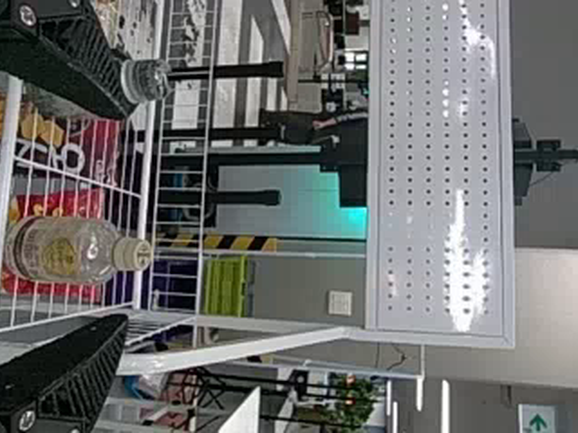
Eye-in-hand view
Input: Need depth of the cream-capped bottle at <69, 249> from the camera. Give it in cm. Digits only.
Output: 33.8
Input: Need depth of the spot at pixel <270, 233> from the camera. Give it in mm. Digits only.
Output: 2289
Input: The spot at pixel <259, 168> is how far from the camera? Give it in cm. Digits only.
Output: 239.3
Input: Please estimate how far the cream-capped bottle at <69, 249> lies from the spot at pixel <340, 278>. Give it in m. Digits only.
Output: 1.908
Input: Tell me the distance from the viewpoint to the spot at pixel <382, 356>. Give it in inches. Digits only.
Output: 80.6
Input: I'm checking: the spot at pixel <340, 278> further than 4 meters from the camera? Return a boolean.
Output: false
